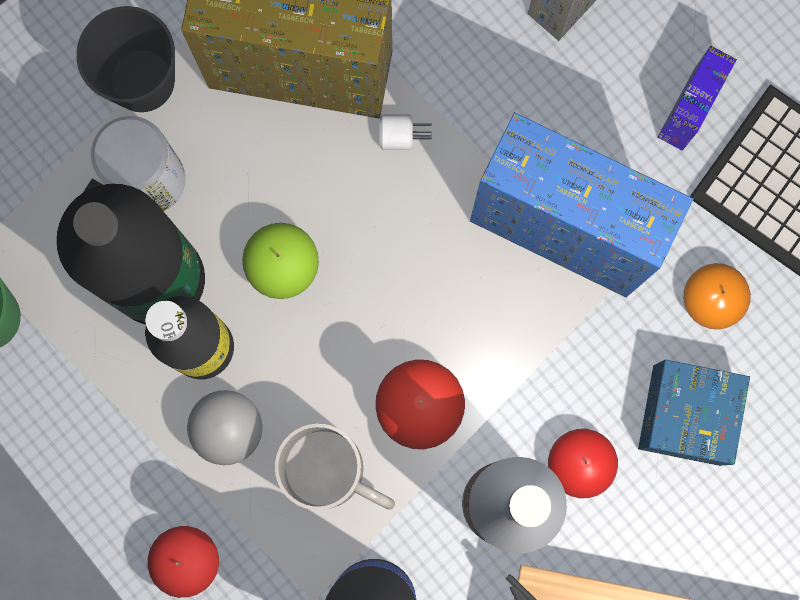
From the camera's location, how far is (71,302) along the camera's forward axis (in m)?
1.487

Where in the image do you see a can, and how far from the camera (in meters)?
[138,159], 1.378 meters

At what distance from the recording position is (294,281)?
4.707 ft

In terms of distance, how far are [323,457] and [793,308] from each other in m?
0.452

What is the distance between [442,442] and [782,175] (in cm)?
40.0

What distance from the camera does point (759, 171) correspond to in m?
1.484

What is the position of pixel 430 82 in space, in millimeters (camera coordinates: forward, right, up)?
(1512, 29, 203)

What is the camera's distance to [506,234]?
146.8 cm

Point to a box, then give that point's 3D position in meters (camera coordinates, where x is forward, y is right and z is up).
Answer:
(694, 413), at (1.406, 0.256, -0.099)

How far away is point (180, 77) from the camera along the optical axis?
1.512 m

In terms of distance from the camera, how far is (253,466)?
1.469m

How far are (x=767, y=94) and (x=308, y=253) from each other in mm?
450

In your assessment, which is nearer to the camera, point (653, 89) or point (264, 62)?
point (264, 62)

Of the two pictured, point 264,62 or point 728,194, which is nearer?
point 264,62

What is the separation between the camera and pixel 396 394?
140.8 centimetres

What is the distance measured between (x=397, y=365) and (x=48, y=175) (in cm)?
36.9

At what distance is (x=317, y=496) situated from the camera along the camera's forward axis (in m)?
1.461

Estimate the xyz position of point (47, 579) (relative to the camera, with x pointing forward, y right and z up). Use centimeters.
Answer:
(205.3, -44.7, -35.5)
